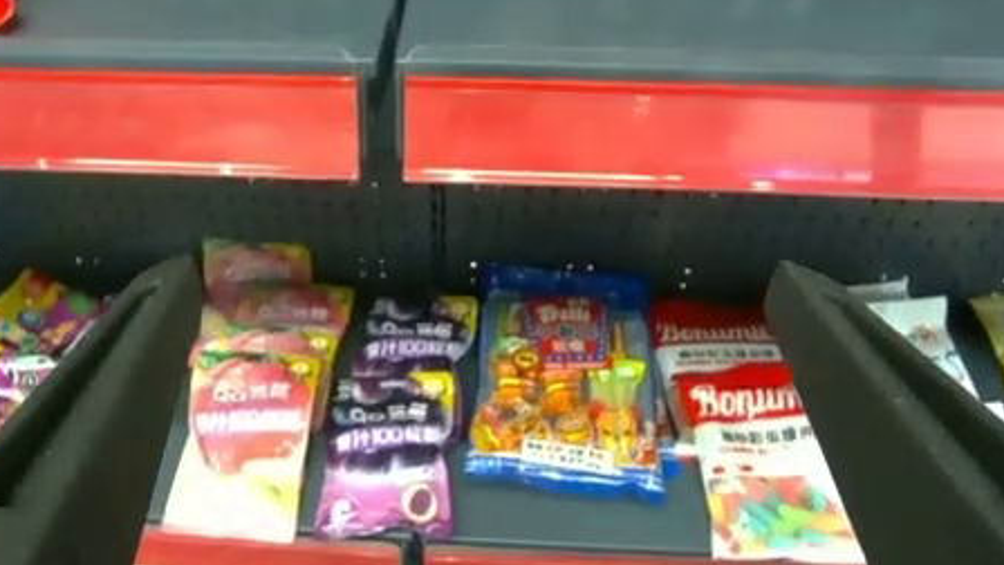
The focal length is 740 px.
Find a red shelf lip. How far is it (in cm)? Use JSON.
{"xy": [79, 122], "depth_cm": 29.2}
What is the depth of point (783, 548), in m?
0.578
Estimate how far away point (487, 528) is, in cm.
59.2
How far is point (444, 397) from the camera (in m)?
0.657
